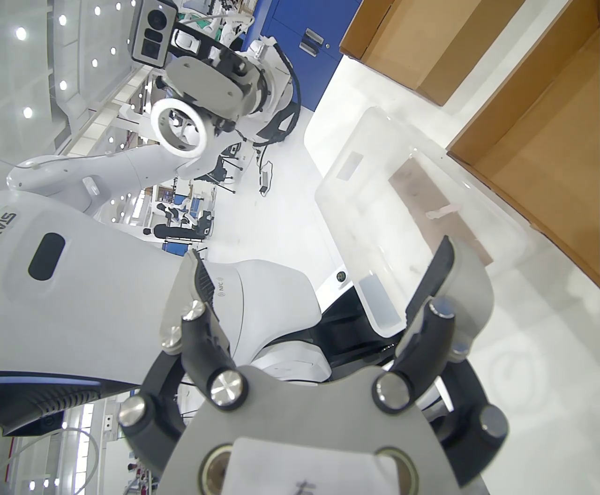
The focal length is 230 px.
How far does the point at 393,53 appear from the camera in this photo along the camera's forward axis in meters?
0.455

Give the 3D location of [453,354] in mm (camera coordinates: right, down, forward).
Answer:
(47, 39, 72)

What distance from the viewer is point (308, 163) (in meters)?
1.993

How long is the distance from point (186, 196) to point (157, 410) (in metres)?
4.878

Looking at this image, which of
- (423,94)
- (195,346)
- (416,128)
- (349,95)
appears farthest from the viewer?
(349,95)

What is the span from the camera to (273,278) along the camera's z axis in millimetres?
487

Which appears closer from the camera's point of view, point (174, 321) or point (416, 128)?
point (174, 321)

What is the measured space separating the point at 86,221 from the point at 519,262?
575 millimetres

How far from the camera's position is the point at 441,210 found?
0.339m

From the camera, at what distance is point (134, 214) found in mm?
4195

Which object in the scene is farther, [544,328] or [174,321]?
[544,328]

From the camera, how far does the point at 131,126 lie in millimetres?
4493

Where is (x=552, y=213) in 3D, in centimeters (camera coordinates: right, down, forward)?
(26.3, -2.4, 23.2)

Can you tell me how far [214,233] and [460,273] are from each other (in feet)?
14.055

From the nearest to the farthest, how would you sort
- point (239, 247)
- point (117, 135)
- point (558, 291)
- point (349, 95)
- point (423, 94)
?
point (558, 291) < point (423, 94) < point (349, 95) < point (239, 247) < point (117, 135)

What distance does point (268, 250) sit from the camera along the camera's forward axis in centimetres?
233.0

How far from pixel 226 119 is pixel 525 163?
35.3cm

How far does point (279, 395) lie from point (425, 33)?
58.4cm

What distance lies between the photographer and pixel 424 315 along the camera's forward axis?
72 millimetres

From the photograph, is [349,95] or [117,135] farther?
[117,135]

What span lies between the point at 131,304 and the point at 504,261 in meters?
0.487

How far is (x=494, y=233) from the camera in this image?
0.282m

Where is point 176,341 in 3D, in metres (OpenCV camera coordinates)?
(-0.047, 0.037, 0.076)
